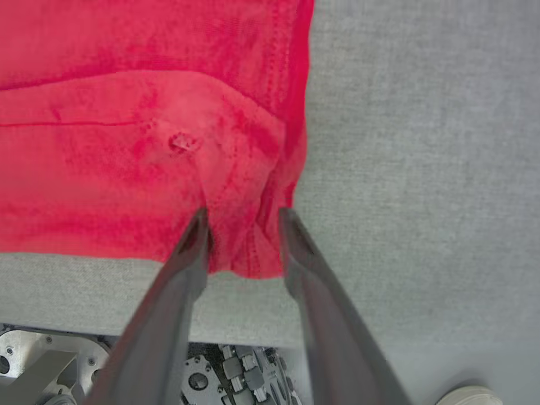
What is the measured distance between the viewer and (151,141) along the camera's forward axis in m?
0.105

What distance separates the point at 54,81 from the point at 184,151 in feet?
0.193

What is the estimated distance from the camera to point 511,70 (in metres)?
0.117

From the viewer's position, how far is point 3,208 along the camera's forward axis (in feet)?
0.359

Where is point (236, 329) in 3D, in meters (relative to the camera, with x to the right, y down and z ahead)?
(-0.017, 0.065, 0.141)

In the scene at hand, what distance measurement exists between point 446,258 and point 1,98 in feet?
0.669

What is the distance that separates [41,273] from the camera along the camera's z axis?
0.121m

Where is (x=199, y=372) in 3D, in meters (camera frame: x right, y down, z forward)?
(-0.088, 0.213, 0.335)

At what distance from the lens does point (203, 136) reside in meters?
0.105

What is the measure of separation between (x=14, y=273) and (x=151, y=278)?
0.227ft

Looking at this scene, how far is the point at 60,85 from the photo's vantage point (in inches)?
3.86

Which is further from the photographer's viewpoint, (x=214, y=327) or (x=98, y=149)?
(x=214, y=327)

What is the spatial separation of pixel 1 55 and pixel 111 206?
0.240 ft

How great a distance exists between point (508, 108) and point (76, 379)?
20.22 inches

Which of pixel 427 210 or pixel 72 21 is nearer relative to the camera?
pixel 72 21

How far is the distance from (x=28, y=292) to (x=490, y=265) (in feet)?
0.740

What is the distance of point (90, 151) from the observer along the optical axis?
4.12 inches

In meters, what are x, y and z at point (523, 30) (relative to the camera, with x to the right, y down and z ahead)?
(0.103, -0.070, 0.114)

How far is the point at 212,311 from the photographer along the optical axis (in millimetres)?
137

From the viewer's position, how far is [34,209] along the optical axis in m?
0.111

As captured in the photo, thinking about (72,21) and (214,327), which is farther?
(214,327)
